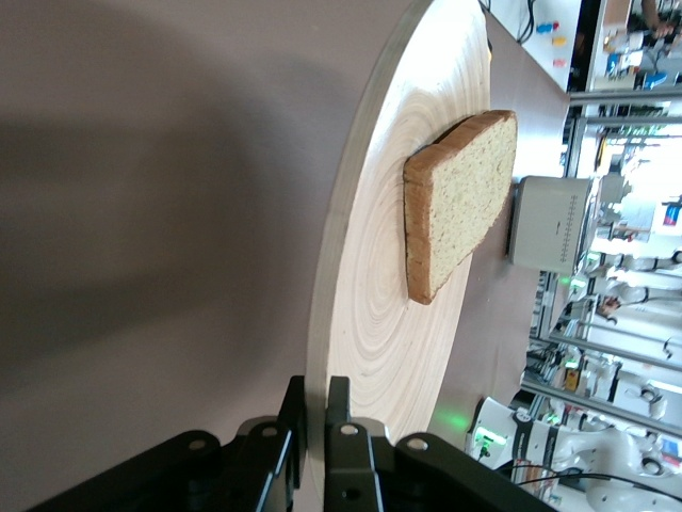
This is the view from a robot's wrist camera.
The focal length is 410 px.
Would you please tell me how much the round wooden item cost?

I'm sorry, but I can't tell its price from the photo.

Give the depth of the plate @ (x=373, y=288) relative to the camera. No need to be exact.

The camera is 25 cm from the plate @ (x=373, y=288).

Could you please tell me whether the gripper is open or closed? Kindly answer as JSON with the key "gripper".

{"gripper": "open"}

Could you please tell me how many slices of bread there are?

There is one slice of bread.

